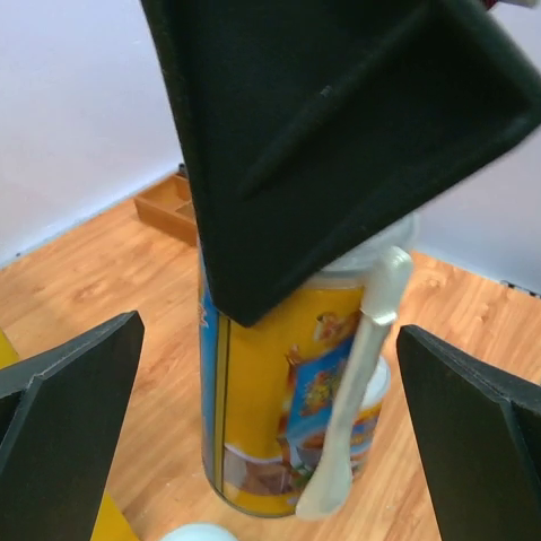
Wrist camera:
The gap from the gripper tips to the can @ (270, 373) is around 2.9 centimetres.
